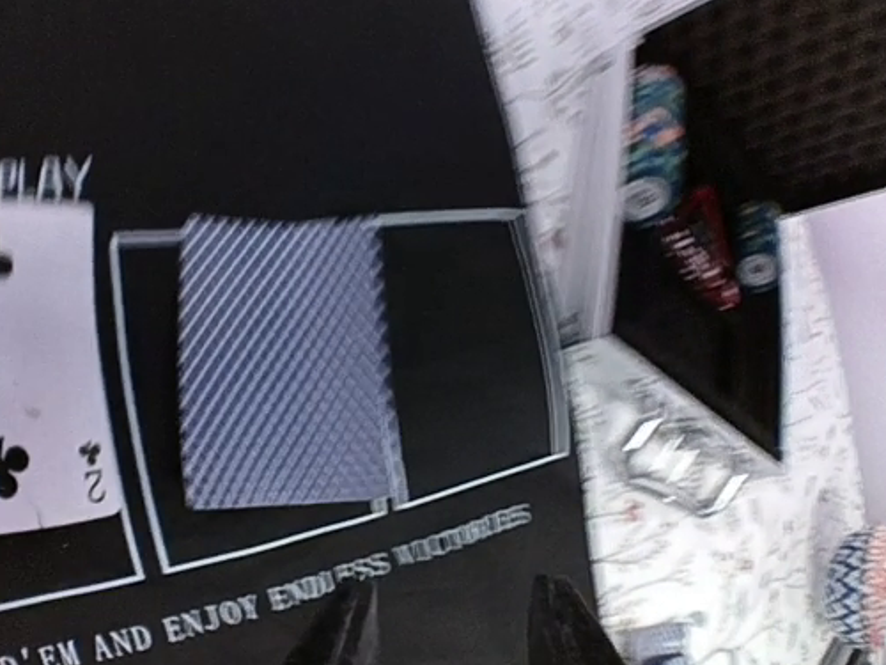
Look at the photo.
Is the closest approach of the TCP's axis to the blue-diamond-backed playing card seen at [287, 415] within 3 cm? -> No.
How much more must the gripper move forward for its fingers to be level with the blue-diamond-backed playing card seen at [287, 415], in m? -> Approx. 0.077 m.
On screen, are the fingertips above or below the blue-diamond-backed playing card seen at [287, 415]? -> Below.
